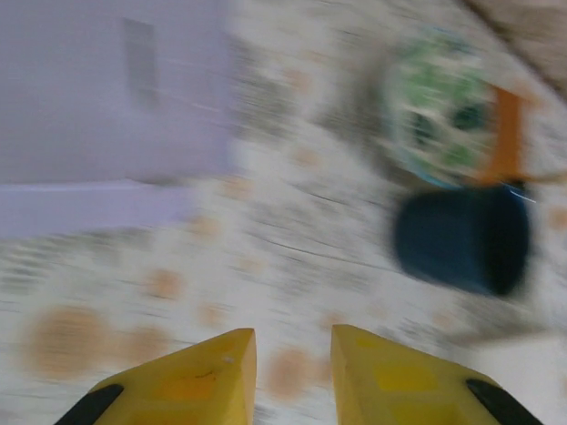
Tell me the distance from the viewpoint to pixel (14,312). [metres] 0.182 metres.
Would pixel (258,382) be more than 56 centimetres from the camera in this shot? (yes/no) no
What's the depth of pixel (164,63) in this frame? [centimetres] I'd estimate 22.0 centimetres.
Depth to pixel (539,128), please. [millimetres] Maybe 462 millimetres.
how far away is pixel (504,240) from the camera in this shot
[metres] The camera is 0.299 metres from pixel (504,240).
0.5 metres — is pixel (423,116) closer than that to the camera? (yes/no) yes
